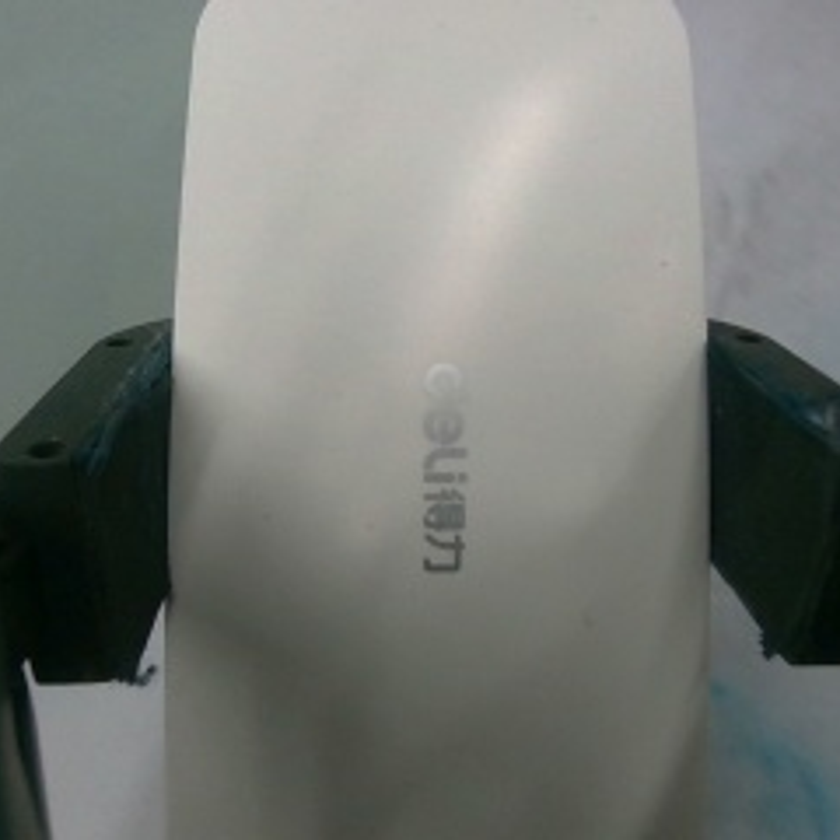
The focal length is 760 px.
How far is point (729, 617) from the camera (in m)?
0.159
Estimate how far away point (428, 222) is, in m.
0.087
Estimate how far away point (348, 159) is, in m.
0.088
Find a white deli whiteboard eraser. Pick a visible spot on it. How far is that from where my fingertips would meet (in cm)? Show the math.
Where the fingertips would meet: at (422, 387), depth: about 10.8 cm
White deli whiteboard eraser: at (435, 621), depth: about 8.9 cm
Ahead = object depth - fingertip depth = 8.9 - 10.8 = -1.9 cm
Right of the fingertips: about 0.1 cm
Down from the fingertips: about 2.8 cm
Straight-line distance = sqrt(ahead^2 + right^2 + down^2) = sqrt((-1.9)^2 + 0.1^2 + 2.8^2) = 3.4 cm
